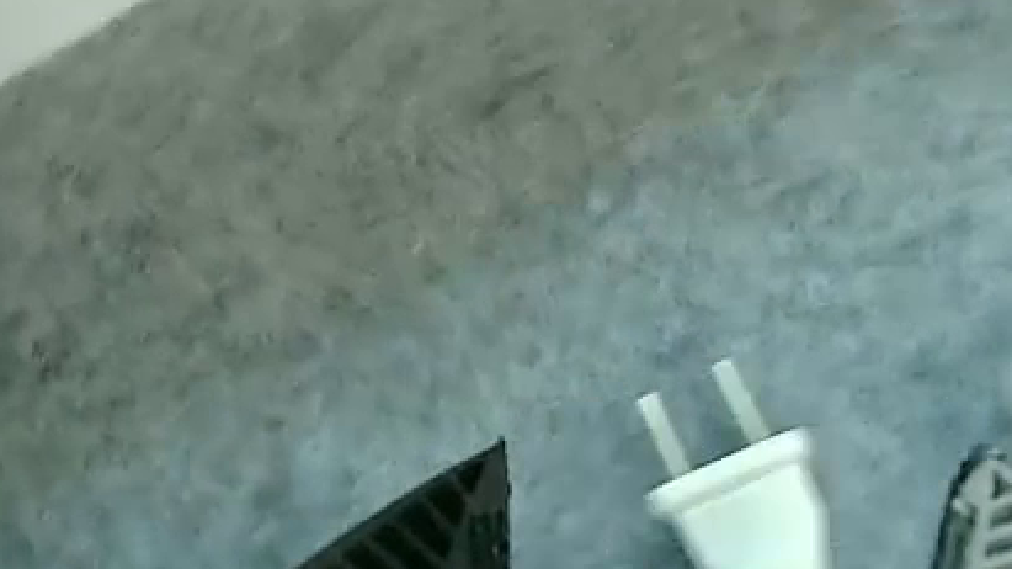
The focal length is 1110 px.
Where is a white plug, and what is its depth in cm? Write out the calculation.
Location: (759, 533)
Opposite edges: (695, 565), (829, 531)
Span in the image = √((829 - 695)² + (565 - 531)²) = 138 px
Real span ≈ 2.0 cm
Distance from the camera = focal length × real span / span in the image = 1110 × 2.0 / 138 = 16.1 cm
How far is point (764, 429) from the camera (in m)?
0.171
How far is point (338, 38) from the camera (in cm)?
22.1
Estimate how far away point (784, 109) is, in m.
0.191
